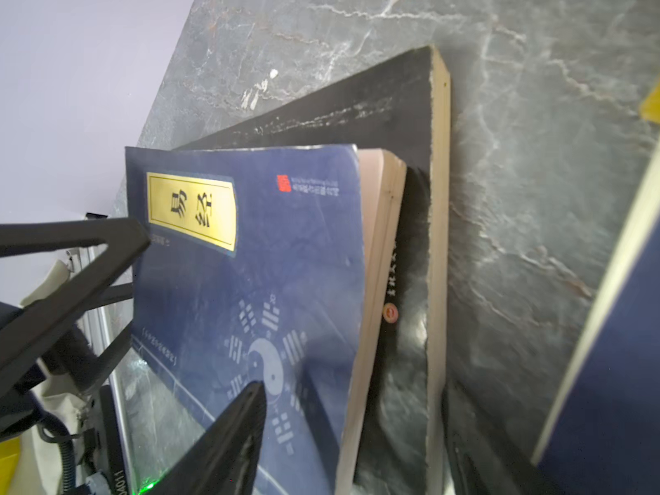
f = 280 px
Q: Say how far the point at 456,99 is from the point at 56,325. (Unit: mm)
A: Around 174 mm, point to point.
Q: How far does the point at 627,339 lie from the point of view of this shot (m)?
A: Somewhere near 0.068 m.
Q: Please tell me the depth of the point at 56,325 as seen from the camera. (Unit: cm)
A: I'd estimate 11.6 cm.
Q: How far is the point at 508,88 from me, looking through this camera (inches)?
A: 3.6 in or so.
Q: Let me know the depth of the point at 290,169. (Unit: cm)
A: 10.1 cm.
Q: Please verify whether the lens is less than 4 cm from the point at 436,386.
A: No
